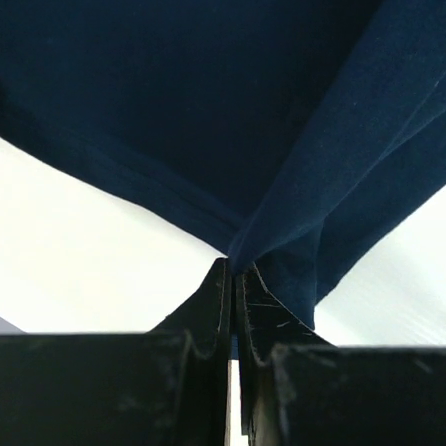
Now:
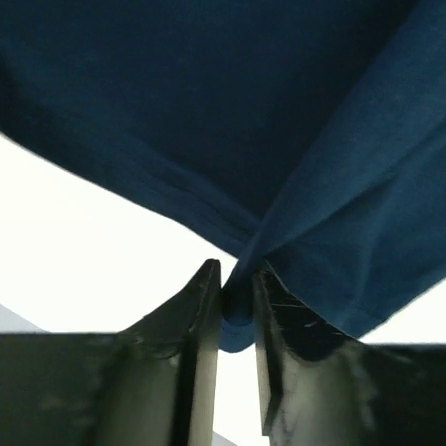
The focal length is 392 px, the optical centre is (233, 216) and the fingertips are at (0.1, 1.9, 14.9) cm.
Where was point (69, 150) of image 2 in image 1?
[54, 150]
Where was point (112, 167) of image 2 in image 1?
[92, 164]
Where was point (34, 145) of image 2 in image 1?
[22, 145]
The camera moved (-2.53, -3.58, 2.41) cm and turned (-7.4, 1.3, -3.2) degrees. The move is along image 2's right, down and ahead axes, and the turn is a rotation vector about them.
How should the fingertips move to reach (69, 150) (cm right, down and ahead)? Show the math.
Same point in image 1: (54, 150)
Lens distortion: small
Corrected for the turn = (54, 150) rotated by (7.4, -1.3, 3.2) degrees = (43, 85)
Shift in y = 85 − 150 = -65 px
Pixels from centre = 85 − 216 = -131 px
Depth = (focal length × move down − pixels from centre × move ahead) ÷ shift = (392 × (-3.58) − (-131) × 2.41) ÷ (-65) = (-1403.36 − (-315.71)) ÷ (-65) = -1087.65 ÷ (-65) = 16.7 cm
Right of the camera = (x − centre x) × depth ÷ focal length = (69 − 233) × 16.7 ÷ 392 = -7.0 cm
Down from the camera = (y − centre y) × depth ÷ focal length = (150 − 216) × 16.7 ÷ 392 = -2.8 cm
From the fingertips = (right, down, depth) − fingertips = (-7.0, -2.8, 16.7) − (0.1, 1.9, 14.9) = (-7.1, -4.7, 1.8) cm
Between the fingers? no
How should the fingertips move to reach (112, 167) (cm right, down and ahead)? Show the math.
Same point in image 1: (92, 164)
Lens distortion: small
Corrected for the turn = (92, 164) rotated by (7.4, -1.3, 3.2) degrees = (83, 102)
Shift in y = 102 − 167 = -65 px
Pixels from centre = 102 − 216 = -114 px
Depth = (focal length × move down − pixels from centre × move ahead) ÷ shift = (392 × (-3.58) − (-114) × 2.41) ÷ (-65) = (-1403.36 − (-274.74)) ÷ (-65) = -1128.62 ÷ (-65) = 17.4 cm
Right of the camera = (x − centre x) × depth ÷ focal length = (112 − 233) × 17.4 ÷ 392 = -5.4 cm
Down from the camera = (y − centre y) × depth ÷ focal length = (167 − 216) × 17.4 ÷ 392 = -2.2 cm
From the fingertips = (right, down, depth) − fingertips = (-5.4, -2.2, 17.4) − (0.1, 1.9, 14.9) = (-5.5, -4.1, 2.5) cm
Between the fingers? no
